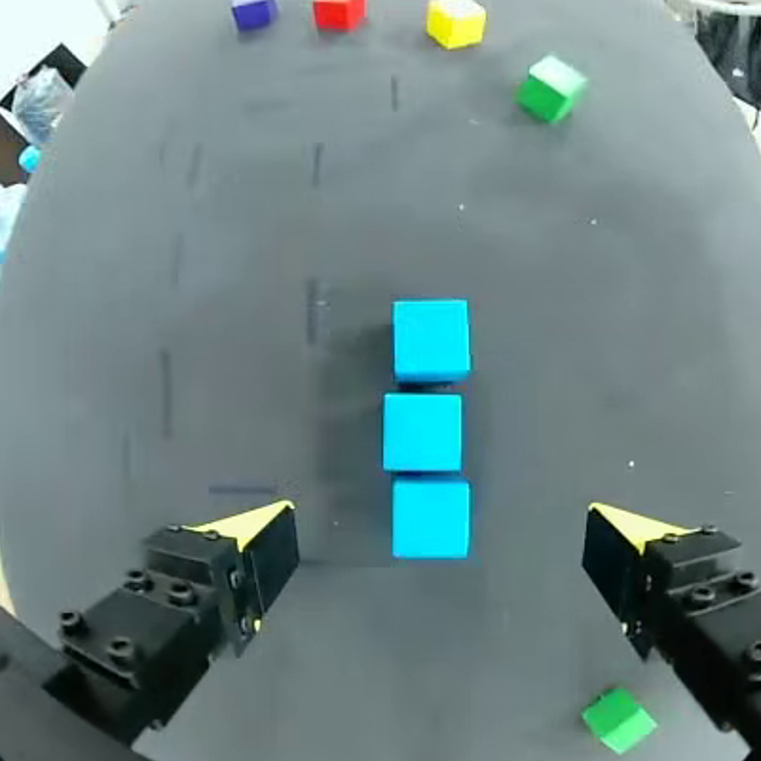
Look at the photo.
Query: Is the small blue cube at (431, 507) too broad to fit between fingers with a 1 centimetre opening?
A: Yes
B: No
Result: A: Yes
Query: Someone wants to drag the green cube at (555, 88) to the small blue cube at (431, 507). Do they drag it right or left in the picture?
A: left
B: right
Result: A: left
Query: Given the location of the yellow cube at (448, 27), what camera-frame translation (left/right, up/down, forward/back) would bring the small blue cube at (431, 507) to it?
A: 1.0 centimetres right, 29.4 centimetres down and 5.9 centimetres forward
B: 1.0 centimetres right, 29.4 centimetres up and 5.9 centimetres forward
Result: B: 1.0 centimetres right, 29.4 centimetres up and 5.9 centimetres forward
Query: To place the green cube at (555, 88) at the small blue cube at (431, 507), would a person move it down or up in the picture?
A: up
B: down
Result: B: down
